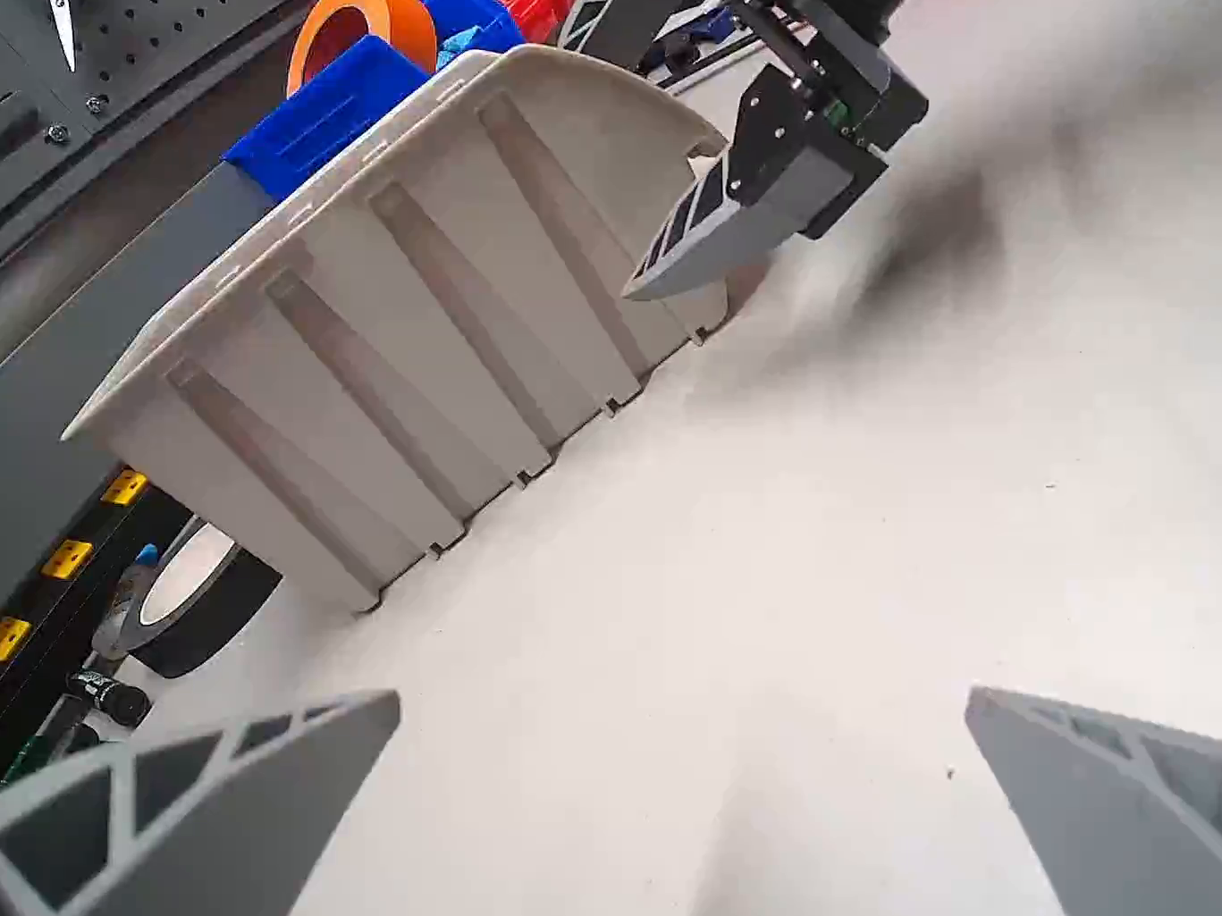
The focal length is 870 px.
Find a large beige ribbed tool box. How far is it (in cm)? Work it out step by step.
Position in the image: (389, 357)
Opposite edges: (200, 515), (685, 107)
Size in pixels = √((685 − 200)² + (515 − 107)²) = 634 px
Actual size ≈ 22.4 cm
Distance = focal length × actual size / size in pixels = 870 × 22.4 / 634 = 30.7 cm
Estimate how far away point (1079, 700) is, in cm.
15.5
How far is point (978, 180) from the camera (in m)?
0.304
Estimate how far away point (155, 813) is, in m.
0.074
